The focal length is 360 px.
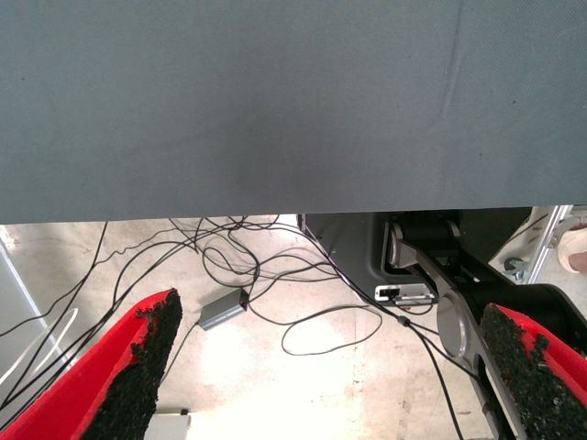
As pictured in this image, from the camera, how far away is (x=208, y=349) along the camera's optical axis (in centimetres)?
158.7

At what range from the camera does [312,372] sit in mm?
1681

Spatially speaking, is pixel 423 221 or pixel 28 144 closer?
pixel 28 144

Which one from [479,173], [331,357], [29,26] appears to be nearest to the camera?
[29,26]

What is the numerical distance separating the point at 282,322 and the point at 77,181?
1.340 meters

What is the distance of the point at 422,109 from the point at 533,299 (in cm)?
46.5

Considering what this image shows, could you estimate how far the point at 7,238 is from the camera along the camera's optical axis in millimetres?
1270

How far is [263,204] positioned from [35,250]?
1.409 metres

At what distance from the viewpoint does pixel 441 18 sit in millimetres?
202

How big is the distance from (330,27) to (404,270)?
0.868 meters

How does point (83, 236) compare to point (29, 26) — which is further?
point (83, 236)

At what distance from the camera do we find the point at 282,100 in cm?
22.3

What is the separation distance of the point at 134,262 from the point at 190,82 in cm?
126.2

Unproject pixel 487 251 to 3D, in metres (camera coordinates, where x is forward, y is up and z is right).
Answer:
(0.971, -0.077, 0.514)

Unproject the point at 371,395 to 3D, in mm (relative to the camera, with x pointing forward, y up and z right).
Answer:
(1788, -869, 365)

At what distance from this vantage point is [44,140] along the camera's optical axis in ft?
0.758

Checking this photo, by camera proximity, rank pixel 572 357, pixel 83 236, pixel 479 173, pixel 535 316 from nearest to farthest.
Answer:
pixel 572 357 < pixel 479 173 < pixel 535 316 < pixel 83 236

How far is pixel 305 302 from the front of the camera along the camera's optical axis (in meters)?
1.454

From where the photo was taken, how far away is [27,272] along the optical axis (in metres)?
1.347

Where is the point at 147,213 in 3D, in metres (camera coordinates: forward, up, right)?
(0.261, 0.008, -0.112)

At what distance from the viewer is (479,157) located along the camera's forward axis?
0.247 m

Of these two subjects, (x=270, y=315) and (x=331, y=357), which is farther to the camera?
(x=331, y=357)

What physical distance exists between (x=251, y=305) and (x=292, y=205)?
1258mm
